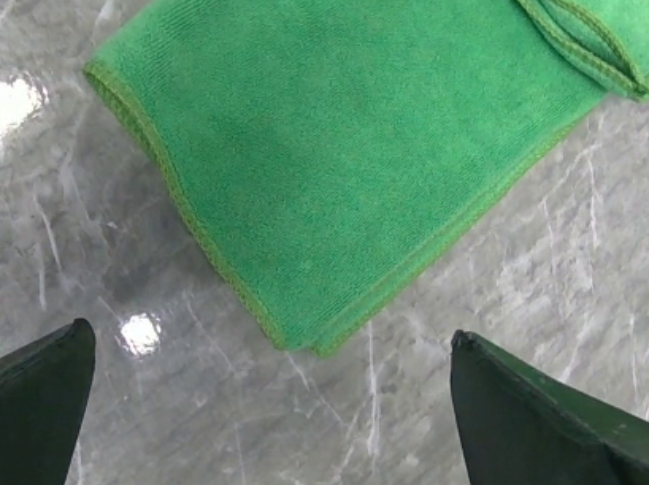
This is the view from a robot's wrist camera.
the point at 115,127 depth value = 22.5 centimeters
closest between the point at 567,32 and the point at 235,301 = the point at 235,301
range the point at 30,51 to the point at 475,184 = 18.8 centimeters
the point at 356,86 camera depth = 25.4 centimeters
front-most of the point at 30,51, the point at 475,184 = the point at 30,51
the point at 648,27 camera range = 30.8 centimeters
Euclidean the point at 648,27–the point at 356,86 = 15.7 centimeters
